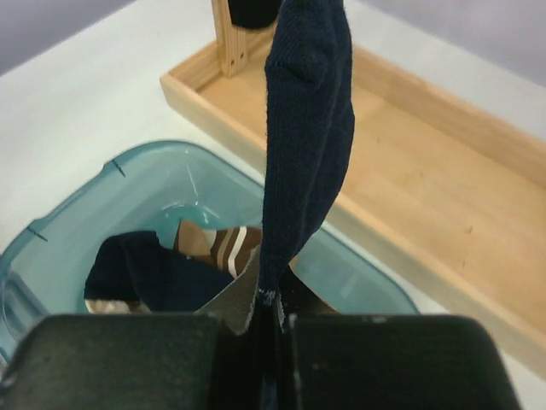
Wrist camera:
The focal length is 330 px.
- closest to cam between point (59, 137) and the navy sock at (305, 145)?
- The navy sock at (305, 145).
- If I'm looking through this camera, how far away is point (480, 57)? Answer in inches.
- 22.0 in.
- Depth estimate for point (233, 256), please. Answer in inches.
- 14.3 in.
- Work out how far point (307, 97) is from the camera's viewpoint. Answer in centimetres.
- 8.2 cm.
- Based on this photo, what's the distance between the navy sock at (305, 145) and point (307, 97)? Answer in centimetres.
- 1.2 cm.
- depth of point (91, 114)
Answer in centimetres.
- 49.4 cm.
